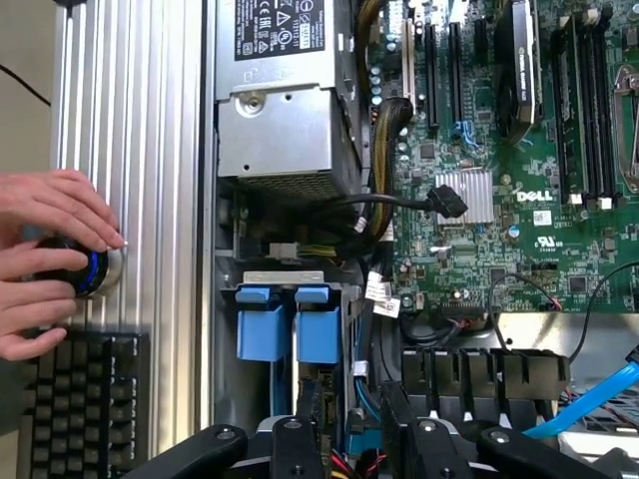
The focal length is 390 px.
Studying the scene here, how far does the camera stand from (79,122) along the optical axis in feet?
1.45

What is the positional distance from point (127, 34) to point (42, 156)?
0.779ft

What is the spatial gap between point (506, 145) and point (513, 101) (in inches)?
2.50

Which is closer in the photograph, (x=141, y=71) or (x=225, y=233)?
(x=225, y=233)

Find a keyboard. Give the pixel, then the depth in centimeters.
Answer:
(74, 400), 36.7 centimeters

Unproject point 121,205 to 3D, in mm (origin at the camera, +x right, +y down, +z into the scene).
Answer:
(-212, -42, 419)

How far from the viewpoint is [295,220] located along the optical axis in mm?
325

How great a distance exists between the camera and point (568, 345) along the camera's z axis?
1.046 ft

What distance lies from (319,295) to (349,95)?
0.508ft

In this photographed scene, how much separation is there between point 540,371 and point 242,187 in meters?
0.21

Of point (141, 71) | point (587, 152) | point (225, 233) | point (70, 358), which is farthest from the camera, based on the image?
point (141, 71)

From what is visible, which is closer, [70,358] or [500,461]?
[500,461]

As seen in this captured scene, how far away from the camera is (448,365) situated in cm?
25.0

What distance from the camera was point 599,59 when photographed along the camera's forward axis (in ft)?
1.01

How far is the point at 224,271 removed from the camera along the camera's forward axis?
227mm

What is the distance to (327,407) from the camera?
206 millimetres

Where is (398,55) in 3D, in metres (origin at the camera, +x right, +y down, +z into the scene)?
(0.070, -0.165, 0.342)

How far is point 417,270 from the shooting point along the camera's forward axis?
0.33 meters
